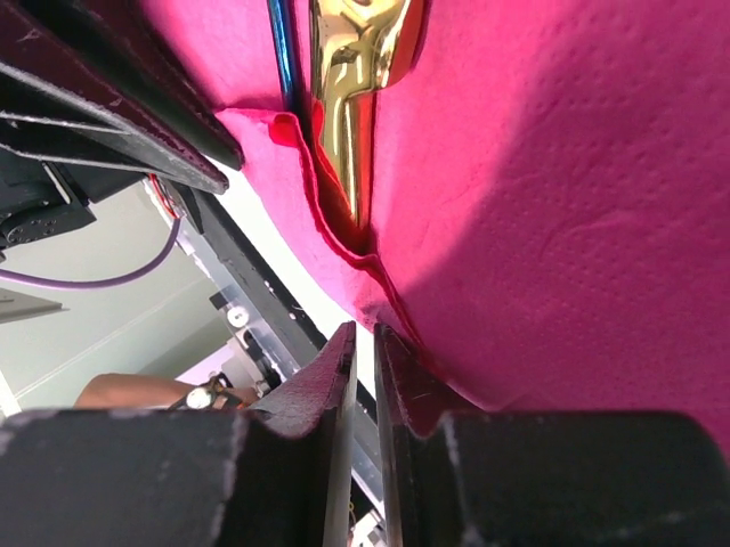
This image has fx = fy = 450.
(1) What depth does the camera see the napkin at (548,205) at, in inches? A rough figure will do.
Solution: I'd estimate 2 in.
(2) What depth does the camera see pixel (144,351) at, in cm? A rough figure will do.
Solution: I'd estimate 174 cm.
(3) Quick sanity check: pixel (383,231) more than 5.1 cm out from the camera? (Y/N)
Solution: Y.
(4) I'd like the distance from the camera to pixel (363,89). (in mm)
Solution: Depth: 70 mm.
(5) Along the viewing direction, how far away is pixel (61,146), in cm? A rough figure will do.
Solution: Looks like 16 cm.
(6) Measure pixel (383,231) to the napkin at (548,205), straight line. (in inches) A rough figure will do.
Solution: Around 2 in.
